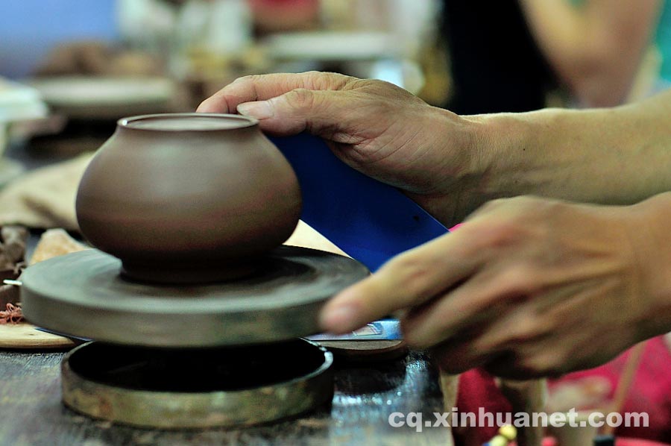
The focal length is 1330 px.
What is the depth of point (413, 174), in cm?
83.7
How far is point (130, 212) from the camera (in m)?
0.669
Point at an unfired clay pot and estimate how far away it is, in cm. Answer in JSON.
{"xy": [188, 196], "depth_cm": 66.6}
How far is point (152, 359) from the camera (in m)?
0.719
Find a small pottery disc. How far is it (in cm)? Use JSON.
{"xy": [185, 309], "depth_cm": 64.1}
